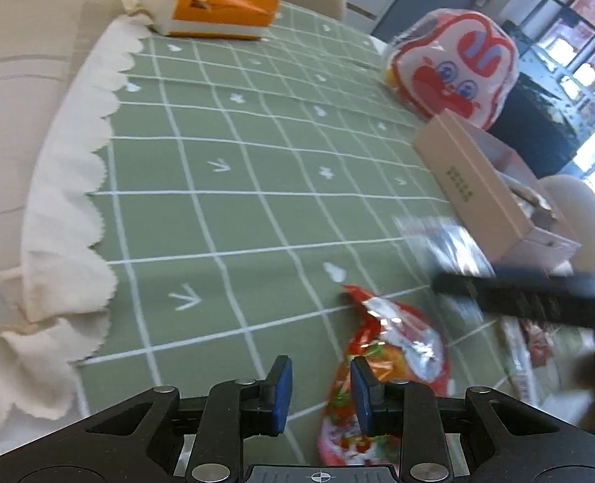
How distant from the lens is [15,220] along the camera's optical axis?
15.5 cm

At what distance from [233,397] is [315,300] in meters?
0.13

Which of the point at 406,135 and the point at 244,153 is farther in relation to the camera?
the point at 406,135

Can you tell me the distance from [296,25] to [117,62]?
0.37m

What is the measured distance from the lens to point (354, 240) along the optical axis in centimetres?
26.6

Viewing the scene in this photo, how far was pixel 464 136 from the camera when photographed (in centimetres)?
39.1

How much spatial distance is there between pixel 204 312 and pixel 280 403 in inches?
3.46

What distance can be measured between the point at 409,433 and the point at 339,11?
102.1 cm

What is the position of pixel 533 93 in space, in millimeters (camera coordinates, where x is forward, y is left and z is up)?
(1842, -1443, 968)

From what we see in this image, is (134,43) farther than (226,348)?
Yes

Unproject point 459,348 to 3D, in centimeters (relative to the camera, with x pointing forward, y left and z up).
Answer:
(24.7, -11.9, -7.8)

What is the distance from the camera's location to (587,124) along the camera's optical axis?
5.432 ft

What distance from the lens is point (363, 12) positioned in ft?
4.41

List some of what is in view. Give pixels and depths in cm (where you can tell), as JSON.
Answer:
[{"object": "red-and-white rabbit-face bag", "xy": [457, 67], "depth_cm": 49.8}, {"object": "white scalloped cloth", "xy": [66, 186], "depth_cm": 16.9}, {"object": "orange tissue box", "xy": [215, 3], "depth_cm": 35.2}, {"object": "red foil snack bag", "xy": [382, 370]}]

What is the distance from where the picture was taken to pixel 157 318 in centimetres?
16.1

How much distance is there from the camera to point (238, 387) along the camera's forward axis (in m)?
0.09

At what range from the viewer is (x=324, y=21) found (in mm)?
582
